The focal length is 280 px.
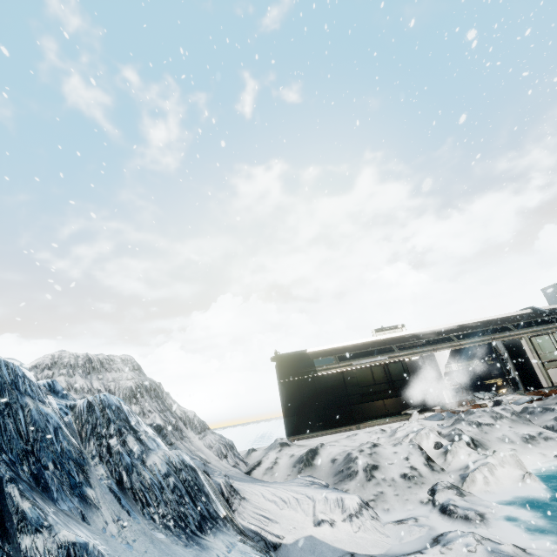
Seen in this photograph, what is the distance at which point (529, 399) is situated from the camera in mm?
12781

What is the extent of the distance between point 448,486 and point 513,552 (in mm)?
2854

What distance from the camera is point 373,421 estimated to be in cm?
1398

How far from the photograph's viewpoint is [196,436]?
10125mm

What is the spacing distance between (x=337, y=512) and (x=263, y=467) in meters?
4.32

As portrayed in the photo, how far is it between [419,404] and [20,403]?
1637cm

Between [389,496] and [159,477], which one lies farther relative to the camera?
[389,496]

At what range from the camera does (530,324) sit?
70.1ft

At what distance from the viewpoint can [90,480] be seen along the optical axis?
15.5 ft

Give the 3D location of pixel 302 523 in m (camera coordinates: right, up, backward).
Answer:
(0.55, -5.59, -6.36)

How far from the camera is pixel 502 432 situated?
32.7 ft

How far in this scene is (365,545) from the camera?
5.66 metres

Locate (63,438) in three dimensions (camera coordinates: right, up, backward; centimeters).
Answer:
(-394, -293, -511)

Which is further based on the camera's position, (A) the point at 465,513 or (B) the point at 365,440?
(B) the point at 365,440

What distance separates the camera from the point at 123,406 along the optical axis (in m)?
6.41

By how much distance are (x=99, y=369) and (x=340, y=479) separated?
8892 mm

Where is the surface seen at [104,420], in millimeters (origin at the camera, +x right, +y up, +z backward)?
(-3651, -2992, -5855)

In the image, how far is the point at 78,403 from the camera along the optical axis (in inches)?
253

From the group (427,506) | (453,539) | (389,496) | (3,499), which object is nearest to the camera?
(3,499)

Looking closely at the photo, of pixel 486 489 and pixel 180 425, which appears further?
pixel 180 425

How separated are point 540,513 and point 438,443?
330 centimetres

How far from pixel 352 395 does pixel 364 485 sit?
7.03m

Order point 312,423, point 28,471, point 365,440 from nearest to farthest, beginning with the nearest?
point 28,471, point 365,440, point 312,423
